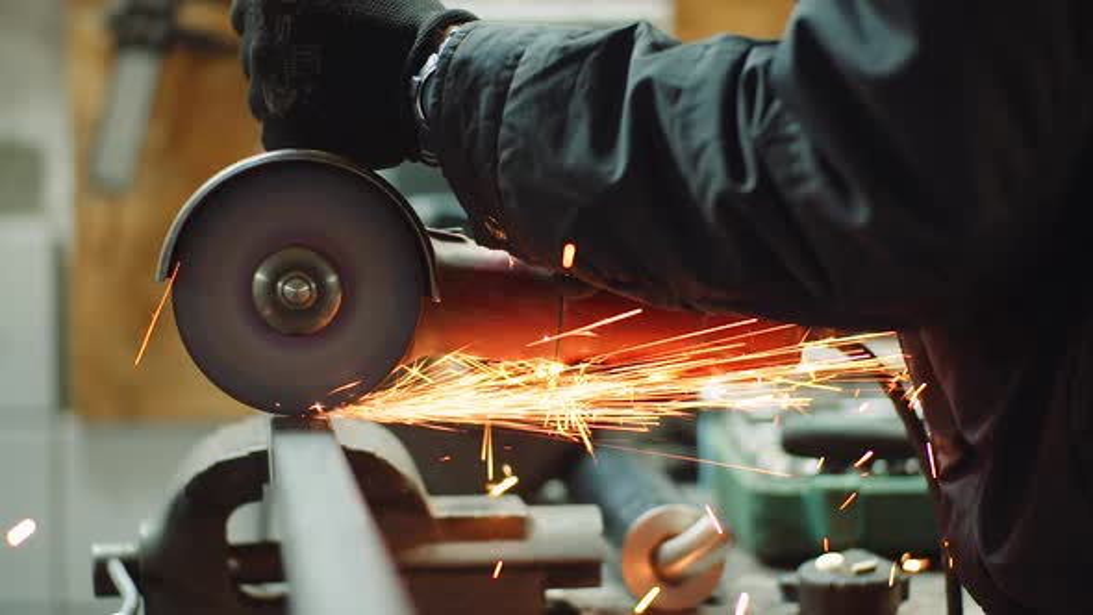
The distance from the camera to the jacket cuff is 92.3 cm.
